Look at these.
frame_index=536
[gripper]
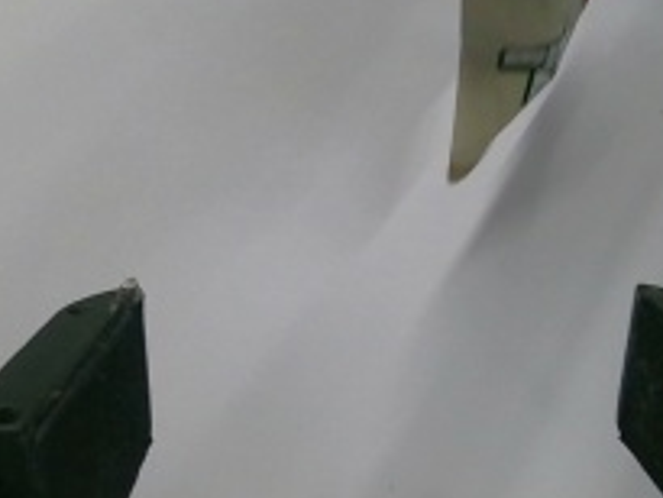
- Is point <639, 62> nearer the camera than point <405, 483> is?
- No.
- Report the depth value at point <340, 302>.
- 24.0 centimetres.
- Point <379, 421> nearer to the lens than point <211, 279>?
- Yes.
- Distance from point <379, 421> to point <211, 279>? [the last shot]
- 7.8 centimetres.
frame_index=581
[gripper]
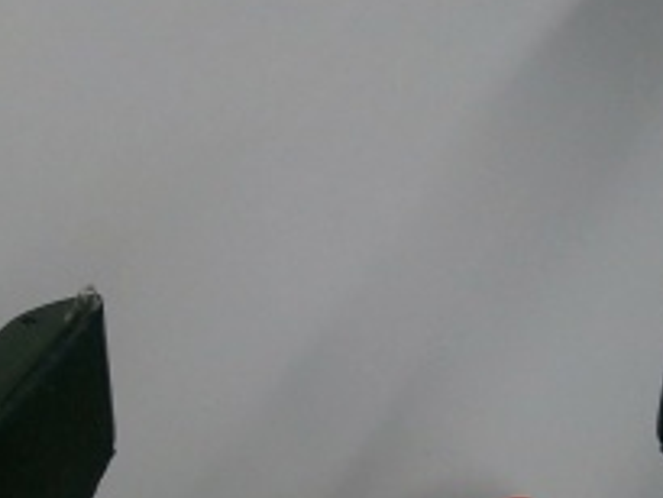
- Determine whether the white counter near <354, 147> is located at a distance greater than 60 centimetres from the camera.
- No.
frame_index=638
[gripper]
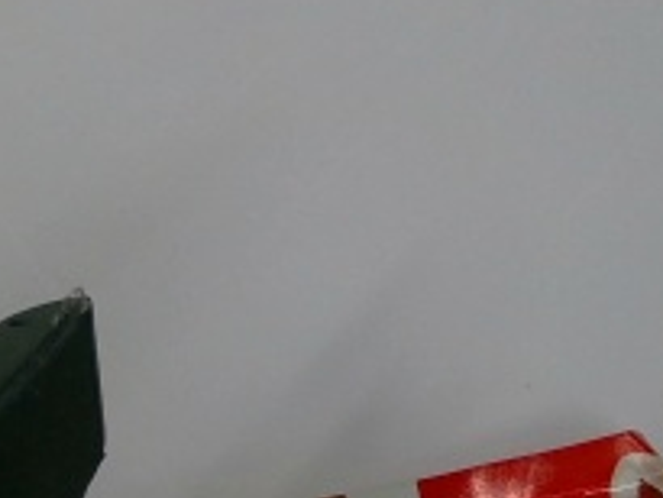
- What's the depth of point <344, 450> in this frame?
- 17.3 centimetres.
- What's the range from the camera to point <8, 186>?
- 22.2 centimetres.
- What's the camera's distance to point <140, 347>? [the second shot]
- 21.1 centimetres.
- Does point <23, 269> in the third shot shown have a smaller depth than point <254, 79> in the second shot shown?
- Yes.
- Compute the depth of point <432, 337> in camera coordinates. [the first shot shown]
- 23.1 centimetres.
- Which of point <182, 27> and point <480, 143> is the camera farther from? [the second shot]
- Point <182, 27>.
